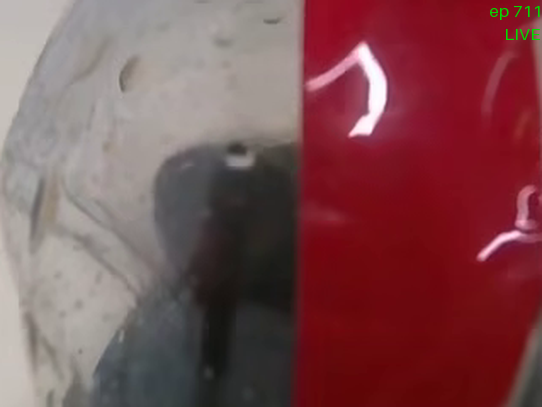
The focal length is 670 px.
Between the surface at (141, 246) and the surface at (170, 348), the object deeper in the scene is the surface at (141, 246).
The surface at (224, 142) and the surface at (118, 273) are 5.3 cm apart.
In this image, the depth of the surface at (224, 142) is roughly 19.7 cm.
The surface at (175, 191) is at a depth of 17.4 cm.
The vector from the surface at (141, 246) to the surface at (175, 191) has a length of 1.8 cm.
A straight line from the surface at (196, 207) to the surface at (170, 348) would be 6.3 cm long.
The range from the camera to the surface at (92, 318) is 16.8 cm.
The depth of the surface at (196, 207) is 16.6 cm.
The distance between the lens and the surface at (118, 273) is 16.5 cm.
